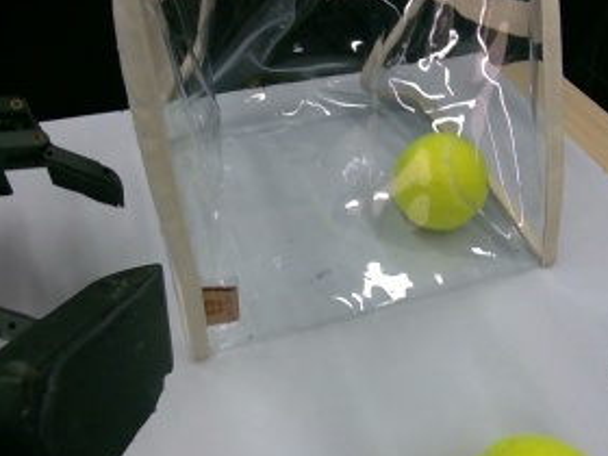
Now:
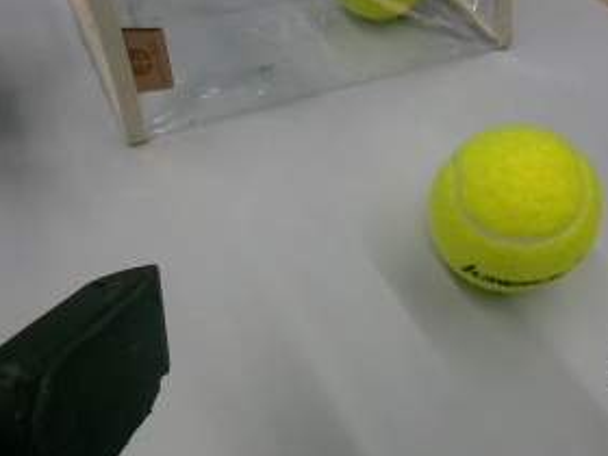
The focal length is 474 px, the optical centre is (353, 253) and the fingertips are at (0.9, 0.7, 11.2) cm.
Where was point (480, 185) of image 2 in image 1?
out of view
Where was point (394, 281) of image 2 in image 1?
out of view
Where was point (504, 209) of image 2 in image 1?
out of view
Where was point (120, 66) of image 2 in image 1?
[195, 311]
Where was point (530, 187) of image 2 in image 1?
out of view
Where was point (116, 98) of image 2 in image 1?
[188, 332]
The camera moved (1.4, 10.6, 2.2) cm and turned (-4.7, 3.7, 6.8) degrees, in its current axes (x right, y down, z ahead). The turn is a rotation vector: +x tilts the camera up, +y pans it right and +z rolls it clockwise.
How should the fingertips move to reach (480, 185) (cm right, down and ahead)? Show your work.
Same point in image 1: out of view, so can't triangulate
Depth by eye: about 16.7 cm
Right of the camera = (x - centre x) * depth / focal length = (480 - 353) * 16.7 / 474 = 4.5 cm
Down from the camera = (y - centre y) * depth / focal length = (185 - 253) * 16.7 / 474 = -2.4 cm
Offset = (right, down, depth) - fingertips = (4.5, -2.4, 16.7) - (0.9, 0.7, 11.2) = (3.6, -3.1, 5.5) cm
Between the fingers? no
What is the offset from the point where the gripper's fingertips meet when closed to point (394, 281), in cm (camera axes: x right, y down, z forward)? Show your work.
Same point in image 1: out of view, so can't triangulate
Depth by eye: about 20.7 cm
Right of the camera = (x - centre x) * depth / focal length = (394 - 353) * 20.7 / 474 = 1.8 cm
Down from the camera = (y - centre y) * depth / focal length = (281 - 253) * 20.7 / 474 = 1.2 cm
Offset = (right, down, depth) - fingertips = (1.8, 1.2, 20.7) - (0.9, 0.7, 11.2) = (0.9, 0.5, 9.5) cm
Between the fingers? no
